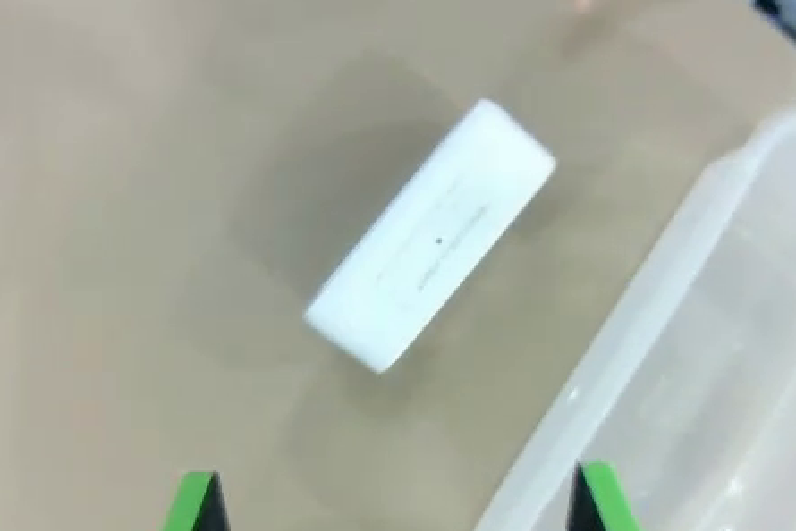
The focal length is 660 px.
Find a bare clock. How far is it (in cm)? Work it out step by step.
Location: (430, 236)
Edges: (339, 348), (522, 128)
Size in the image = sqrt((522 - 339)**2 + (348 - 128)**2) = 286 px
Physical size ~ 13.5 cm
Depth = focal length * physical size / size in the image = 660 * 13.5 / 286 = 31.2 cm
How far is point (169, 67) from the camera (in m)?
0.36
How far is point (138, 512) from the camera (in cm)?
38.6
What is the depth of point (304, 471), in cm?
38.2
